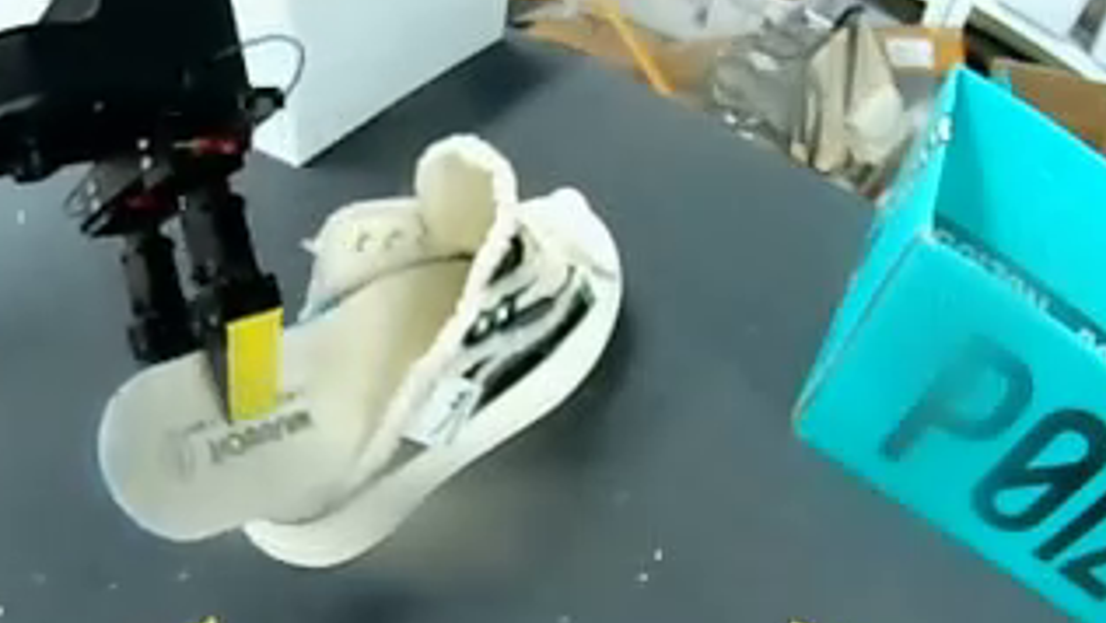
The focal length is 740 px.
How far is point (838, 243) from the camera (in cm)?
53.3
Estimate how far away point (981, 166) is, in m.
0.475
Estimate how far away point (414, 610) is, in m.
0.318
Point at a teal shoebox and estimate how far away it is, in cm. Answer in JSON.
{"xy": [1048, 372], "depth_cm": 27.8}
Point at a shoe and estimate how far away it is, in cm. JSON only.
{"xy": [481, 295], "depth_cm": 30.5}
